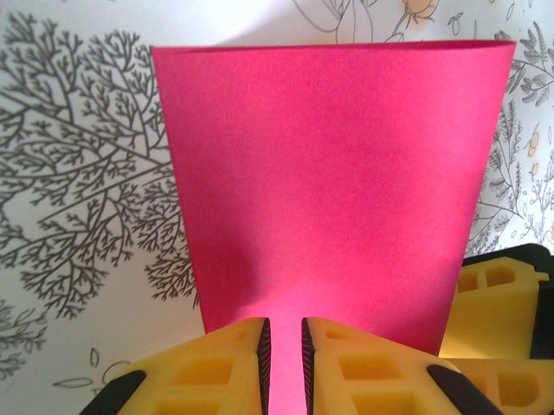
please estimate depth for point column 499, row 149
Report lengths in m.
The depth is 0.172 m.

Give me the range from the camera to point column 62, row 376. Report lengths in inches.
Roughly 3.0 in from the viewpoint.

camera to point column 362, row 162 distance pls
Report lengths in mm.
About 97 mm.

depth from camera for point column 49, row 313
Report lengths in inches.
It's about 2.8 in away.

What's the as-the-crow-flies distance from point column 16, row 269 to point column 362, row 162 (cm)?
8.5 cm

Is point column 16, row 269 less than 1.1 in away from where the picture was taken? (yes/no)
No

